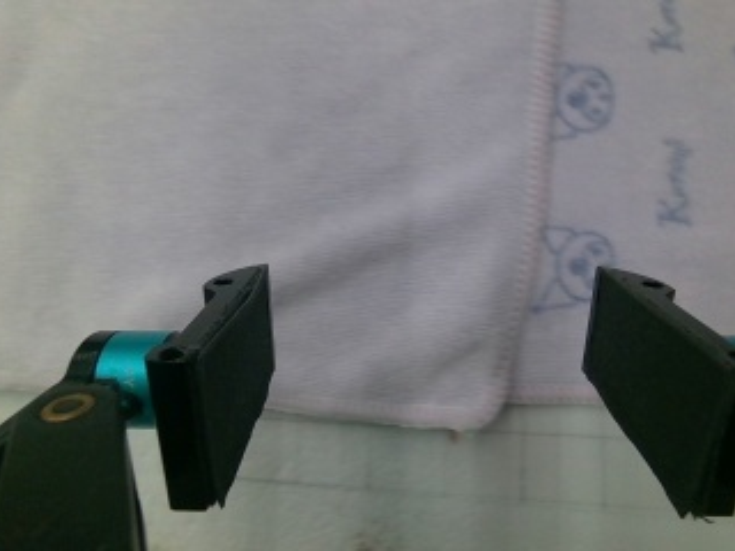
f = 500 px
Q: At what distance from the camera does the surface at (481,141) appear? Give it in mm.
A: 160 mm
Q: At what distance from the camera does the surface at (435,253) appear? Give it in mm.
A: 160 mm
Q: At what distance from the camera does the surface at (380,145) appear? Give it in mm.
A: 165 mm
Q: At what distance from the camera does the surface at (407,65) appear? Give it in mm.
A: 165 mm
Q: At what distance from the camera does the surface at (589,526) appear? Give it in mm.
A: 147 mm
